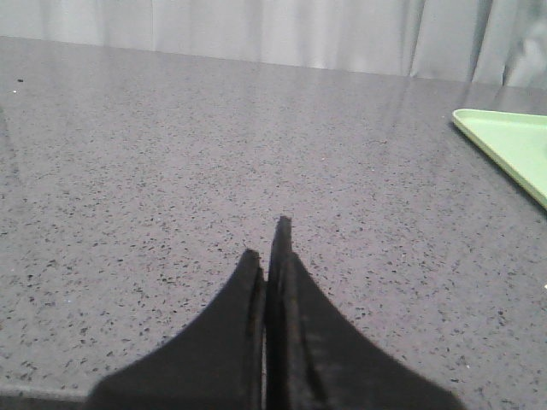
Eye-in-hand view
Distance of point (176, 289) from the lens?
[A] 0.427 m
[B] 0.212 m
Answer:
B
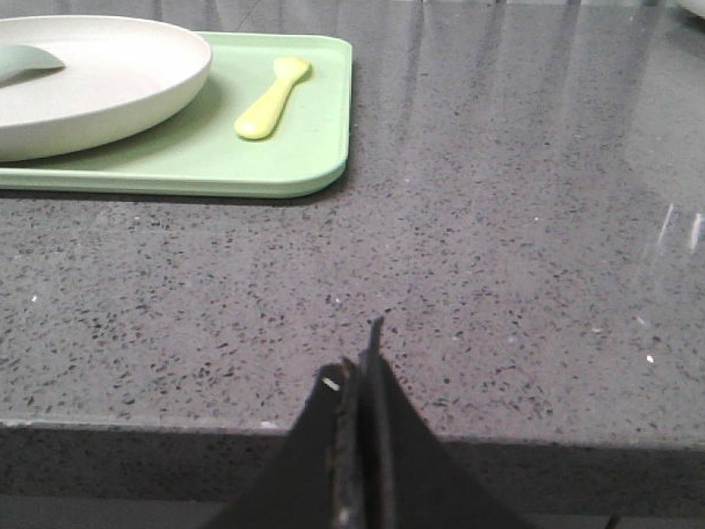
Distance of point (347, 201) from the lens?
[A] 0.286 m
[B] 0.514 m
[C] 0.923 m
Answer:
A
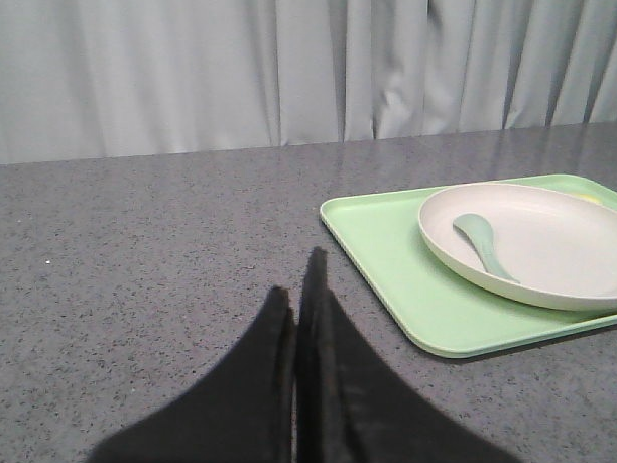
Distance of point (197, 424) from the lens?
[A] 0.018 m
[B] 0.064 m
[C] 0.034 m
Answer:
B
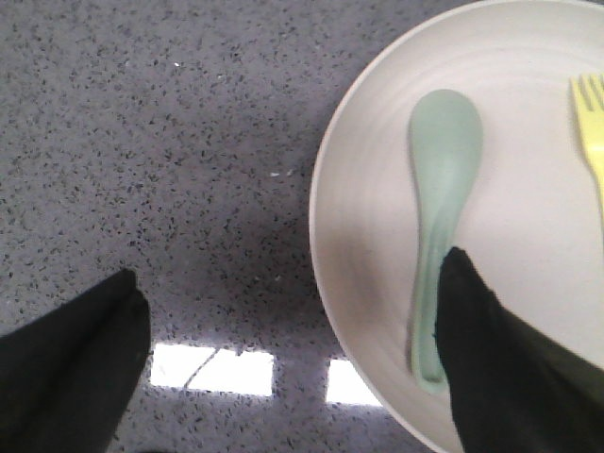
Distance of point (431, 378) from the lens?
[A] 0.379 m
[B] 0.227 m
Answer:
B
